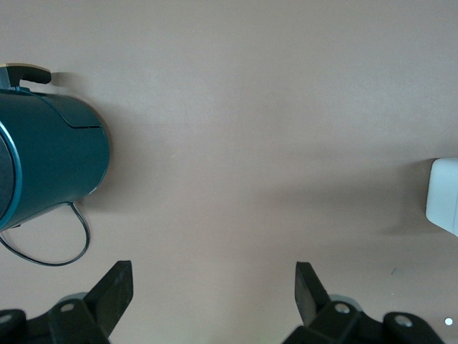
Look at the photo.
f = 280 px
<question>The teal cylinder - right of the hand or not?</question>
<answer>no</answer>
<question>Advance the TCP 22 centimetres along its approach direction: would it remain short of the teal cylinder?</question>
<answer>yes</answer>
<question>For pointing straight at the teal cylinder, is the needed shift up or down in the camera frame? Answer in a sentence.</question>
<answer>Shift up.</answer>
